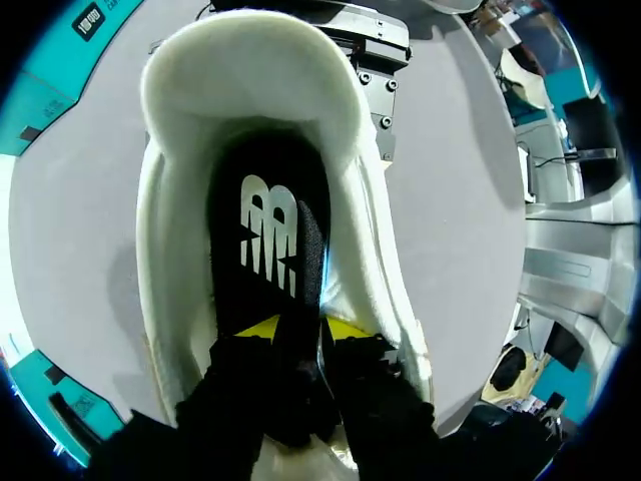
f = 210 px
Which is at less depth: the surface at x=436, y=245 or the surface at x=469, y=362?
the surface at x=436, y=245
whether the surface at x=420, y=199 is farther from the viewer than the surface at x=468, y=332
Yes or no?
no
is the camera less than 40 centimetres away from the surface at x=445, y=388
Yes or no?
yes
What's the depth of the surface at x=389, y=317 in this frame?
about 7.8 centimetres
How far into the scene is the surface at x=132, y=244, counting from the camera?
about 12.2 centimetres
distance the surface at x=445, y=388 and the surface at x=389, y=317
about 24.8 centimetres
